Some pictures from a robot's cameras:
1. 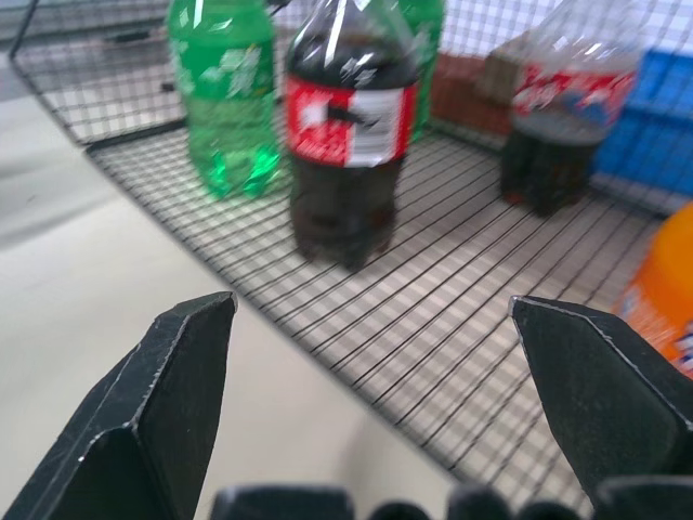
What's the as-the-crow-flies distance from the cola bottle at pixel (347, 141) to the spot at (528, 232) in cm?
15.7cm
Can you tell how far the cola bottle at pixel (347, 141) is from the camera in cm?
19.3cm
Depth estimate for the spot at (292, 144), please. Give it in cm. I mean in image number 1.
20.9cm
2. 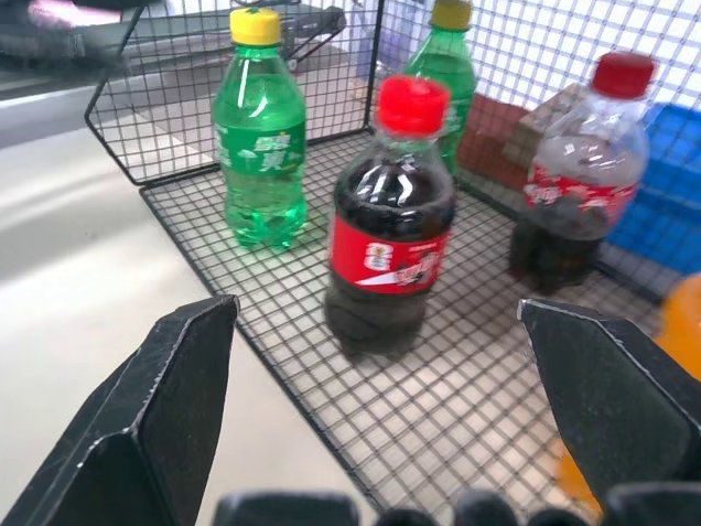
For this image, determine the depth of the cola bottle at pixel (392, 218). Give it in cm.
20.1cm
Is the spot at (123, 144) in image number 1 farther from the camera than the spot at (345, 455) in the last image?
yes
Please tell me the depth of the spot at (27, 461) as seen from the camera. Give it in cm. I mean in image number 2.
20.8cm
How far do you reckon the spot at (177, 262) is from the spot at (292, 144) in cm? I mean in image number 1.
9.9cm
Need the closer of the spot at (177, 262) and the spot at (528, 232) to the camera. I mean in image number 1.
the spot at (177, 262)
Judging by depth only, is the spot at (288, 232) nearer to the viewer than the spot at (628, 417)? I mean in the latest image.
no
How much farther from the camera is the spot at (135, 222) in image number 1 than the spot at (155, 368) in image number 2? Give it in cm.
21.0cm
